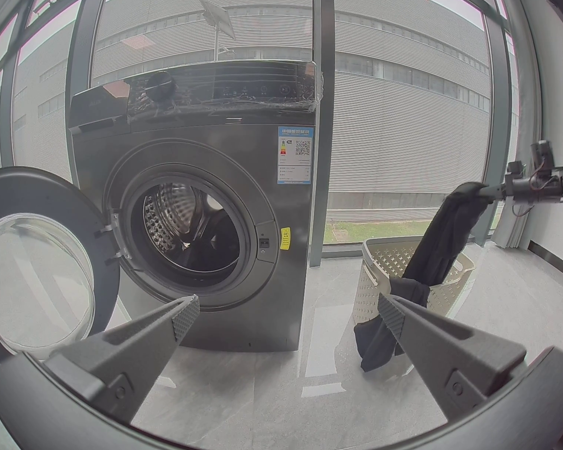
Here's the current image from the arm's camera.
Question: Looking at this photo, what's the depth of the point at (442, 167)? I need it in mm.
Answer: Roughly 998 millimetres.

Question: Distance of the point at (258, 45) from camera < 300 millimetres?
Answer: Nope.

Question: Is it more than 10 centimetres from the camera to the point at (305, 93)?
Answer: Yep.

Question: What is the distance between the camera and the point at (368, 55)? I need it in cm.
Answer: Roughly 70.6 centimetres.

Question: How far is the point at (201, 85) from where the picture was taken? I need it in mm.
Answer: Roughly 277 millimetres.

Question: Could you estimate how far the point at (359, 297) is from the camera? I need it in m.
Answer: Roughly 0.686 metres.

